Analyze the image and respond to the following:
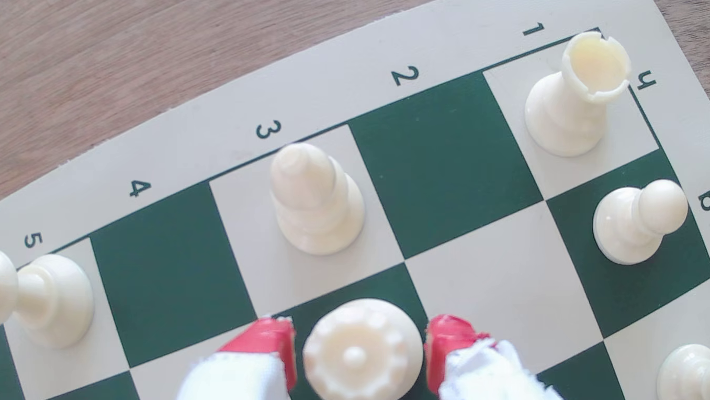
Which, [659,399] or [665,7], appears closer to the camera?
[659,399]

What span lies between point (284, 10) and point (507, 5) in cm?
6.2

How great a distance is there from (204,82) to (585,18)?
0.107 meters

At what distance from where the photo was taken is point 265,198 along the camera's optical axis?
15.9 cm

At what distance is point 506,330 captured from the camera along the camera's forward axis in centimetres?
14.7

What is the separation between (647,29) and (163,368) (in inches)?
6.35

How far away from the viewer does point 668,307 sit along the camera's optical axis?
14.5cm

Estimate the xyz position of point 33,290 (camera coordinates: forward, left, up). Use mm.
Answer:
(137, 78, -22)

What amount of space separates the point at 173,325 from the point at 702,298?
0.136 meters

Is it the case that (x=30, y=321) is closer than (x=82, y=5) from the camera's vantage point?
Yes

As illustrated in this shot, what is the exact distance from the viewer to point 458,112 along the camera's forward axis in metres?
0.161

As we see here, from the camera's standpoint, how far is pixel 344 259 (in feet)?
0.505

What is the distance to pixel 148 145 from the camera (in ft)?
0.540

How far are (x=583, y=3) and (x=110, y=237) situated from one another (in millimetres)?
145

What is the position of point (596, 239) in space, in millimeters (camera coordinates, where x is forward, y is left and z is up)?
(150, -59, -10)

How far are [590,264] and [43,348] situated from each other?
0.146 meters

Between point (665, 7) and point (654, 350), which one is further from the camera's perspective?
point (665, 7)

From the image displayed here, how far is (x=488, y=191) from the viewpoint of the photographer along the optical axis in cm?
15.5

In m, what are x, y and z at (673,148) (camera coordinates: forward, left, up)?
(0.155, -0.085, 0.014)

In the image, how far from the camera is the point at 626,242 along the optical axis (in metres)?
0.142

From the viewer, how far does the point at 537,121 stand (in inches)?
6.04
